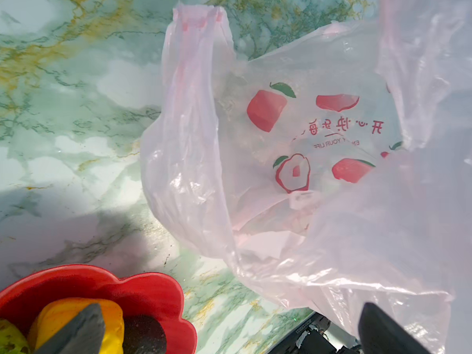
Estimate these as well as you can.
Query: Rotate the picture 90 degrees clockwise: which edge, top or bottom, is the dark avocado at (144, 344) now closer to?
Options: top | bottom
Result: top
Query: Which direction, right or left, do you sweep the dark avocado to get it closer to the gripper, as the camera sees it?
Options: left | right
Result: right
